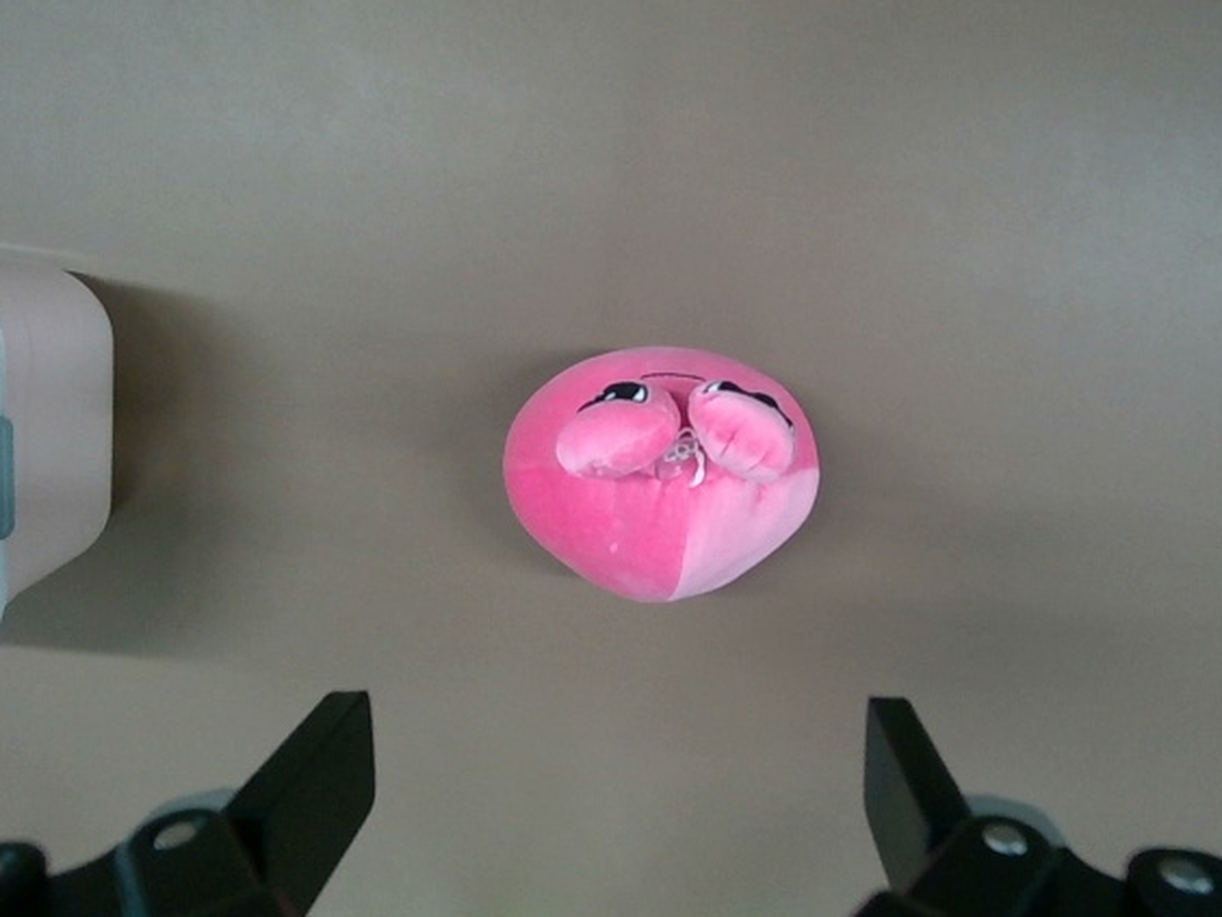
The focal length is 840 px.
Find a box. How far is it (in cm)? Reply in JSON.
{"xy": [40, 434], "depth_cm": 45.1}
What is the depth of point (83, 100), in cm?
51.6
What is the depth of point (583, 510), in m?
0.44
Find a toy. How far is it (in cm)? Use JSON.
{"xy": [661, 478], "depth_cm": 40.9}
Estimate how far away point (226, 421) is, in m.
0.55
